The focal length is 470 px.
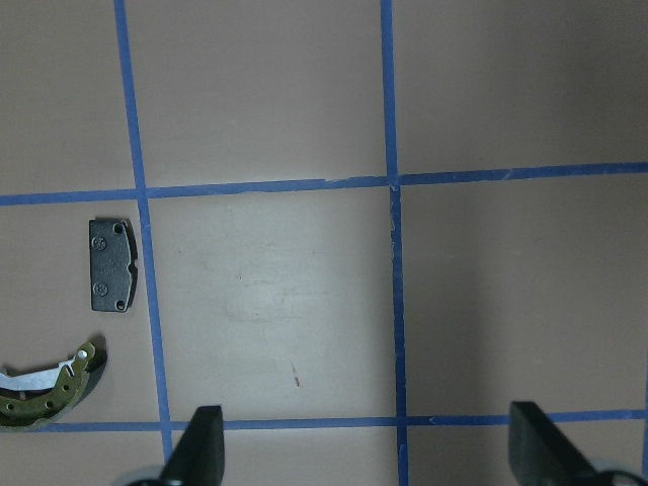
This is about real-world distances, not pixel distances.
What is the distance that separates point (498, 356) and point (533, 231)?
0.13m

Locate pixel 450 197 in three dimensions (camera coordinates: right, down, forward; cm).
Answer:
(11.5, -4.4, 43.7)

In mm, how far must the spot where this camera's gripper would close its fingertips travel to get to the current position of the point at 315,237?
296

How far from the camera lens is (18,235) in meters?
0.46

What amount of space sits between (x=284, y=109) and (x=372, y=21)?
0.360ft

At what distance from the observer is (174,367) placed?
47.5 centimetres

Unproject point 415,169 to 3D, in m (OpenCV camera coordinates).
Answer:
(0.082, -0.070, 0.435)

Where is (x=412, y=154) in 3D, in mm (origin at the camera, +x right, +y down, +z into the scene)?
(79, -83, 433)

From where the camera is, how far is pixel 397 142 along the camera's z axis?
0.43 meters

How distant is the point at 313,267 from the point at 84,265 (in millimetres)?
227

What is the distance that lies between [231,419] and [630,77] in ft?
1.62

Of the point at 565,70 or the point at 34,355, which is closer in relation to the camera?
the point at 565,70

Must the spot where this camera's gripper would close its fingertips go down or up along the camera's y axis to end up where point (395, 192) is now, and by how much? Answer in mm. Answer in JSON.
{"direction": "up", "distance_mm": 106}

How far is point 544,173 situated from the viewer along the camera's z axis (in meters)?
0.43

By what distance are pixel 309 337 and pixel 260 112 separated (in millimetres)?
220

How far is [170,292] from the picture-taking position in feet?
1.52

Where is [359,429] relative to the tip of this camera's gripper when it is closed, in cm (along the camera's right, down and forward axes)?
(2.1, 13.0, 31.5)

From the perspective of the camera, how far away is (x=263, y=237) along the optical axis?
451 mm

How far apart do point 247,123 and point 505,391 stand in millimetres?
359

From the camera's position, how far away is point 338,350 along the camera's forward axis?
1.523ft

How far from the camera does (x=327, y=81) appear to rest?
1.402 feet

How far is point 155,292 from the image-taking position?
465 mm

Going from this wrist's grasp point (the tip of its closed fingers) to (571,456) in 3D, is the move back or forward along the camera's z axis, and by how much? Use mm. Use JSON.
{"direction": "back", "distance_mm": 48}

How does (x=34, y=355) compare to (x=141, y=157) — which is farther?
(x=34, y=355)
